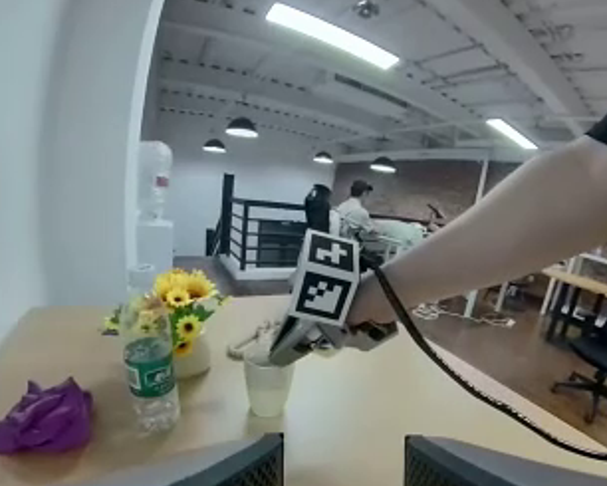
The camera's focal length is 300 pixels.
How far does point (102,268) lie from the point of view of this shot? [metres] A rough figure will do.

~0.96m

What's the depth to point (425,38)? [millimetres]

~2739mm

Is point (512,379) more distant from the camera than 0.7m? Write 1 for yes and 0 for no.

1

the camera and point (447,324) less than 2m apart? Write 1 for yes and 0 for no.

0

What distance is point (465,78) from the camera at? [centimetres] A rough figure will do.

~328cm

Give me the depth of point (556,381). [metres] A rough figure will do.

~1.68m

